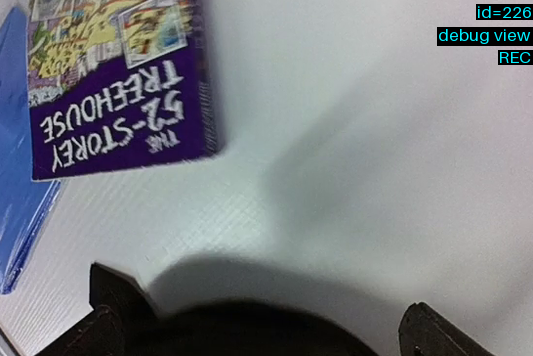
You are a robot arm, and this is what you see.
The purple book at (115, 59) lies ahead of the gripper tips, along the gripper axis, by 13.5 cm.
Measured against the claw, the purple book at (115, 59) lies left.
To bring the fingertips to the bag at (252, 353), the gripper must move 0.9 cm to the left, 8.2 cm down and 3.8 cm forward.
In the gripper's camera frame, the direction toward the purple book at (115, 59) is up.
